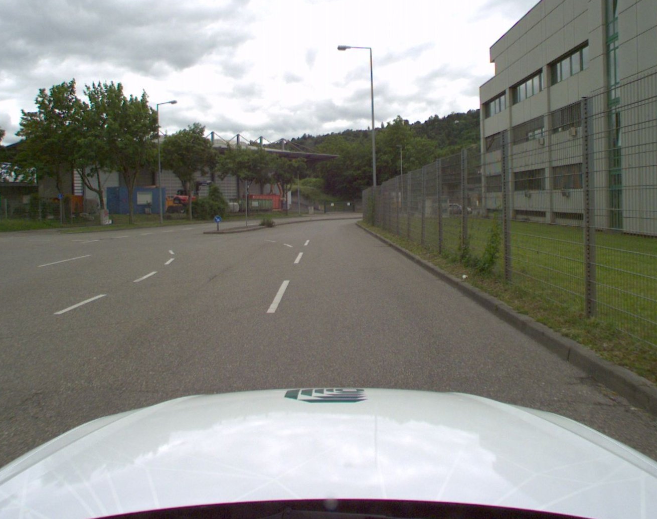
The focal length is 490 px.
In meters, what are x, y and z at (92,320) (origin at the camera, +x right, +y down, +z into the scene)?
(-3.19, 0.79, 6.65)

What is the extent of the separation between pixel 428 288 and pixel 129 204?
163ft

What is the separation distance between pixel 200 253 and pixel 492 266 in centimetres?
997

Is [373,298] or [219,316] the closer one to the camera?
[219,316]

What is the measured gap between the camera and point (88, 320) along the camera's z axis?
6615 millimetres

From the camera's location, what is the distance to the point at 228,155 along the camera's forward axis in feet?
195

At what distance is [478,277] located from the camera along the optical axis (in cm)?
886

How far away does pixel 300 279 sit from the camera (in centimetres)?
1004

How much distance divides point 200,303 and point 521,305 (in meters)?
4.67

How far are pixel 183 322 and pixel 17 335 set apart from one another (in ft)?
6.31

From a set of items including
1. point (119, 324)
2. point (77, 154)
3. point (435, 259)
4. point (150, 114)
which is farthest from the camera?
point (150, 114)

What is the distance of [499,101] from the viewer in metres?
46.0

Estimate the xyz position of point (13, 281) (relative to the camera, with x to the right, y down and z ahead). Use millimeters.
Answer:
(-6521, 426, 10050)

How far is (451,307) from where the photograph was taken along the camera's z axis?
7271mm

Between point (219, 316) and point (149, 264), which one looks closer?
point (219, 316)

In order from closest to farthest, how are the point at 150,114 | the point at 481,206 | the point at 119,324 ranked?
the point at 119,324
the point at 481,206
the point at 150,114

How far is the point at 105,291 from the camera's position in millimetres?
8774

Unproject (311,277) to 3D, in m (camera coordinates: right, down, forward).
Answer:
(-0.36, 0.34, 10.29)

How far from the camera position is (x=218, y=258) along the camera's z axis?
46.4ft

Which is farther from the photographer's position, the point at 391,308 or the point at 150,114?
the point at 150,114

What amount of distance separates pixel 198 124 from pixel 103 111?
39.8 ft

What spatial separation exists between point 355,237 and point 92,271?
42.0ft

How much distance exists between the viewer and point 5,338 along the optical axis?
577 centimetres
